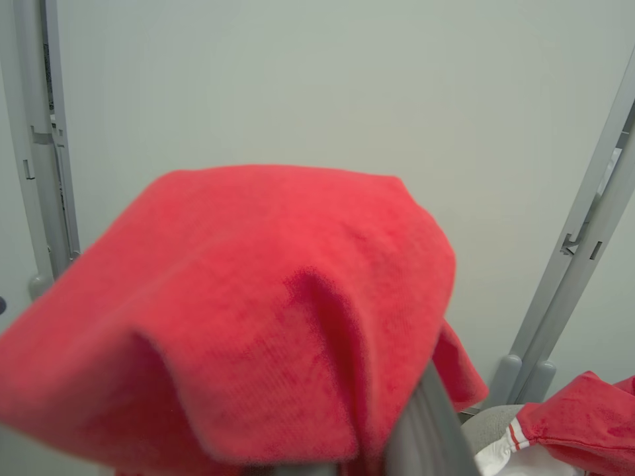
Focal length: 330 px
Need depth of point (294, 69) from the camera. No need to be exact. about 0.53 m
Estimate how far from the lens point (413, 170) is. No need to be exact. about 0.54 m
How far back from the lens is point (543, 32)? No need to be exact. about 0.43 m
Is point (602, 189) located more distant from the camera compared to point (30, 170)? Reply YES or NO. NO
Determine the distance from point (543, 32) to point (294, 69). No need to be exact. about 0.38 m
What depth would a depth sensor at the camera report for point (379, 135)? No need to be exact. about 0.54 m
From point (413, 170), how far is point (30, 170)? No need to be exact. about 0.67 m
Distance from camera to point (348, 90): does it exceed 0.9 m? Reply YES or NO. NO
